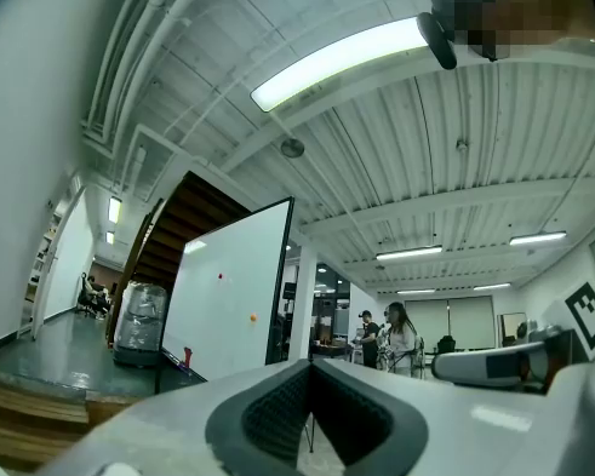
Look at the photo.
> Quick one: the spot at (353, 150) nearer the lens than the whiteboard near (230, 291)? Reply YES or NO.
NO
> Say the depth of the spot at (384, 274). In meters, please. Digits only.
4.002
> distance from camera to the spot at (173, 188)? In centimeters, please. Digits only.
226.0
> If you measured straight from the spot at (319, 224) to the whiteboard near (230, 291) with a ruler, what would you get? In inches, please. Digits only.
91.0
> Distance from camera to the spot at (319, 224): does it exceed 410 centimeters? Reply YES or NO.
NO
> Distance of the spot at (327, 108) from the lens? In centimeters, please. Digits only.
129.0
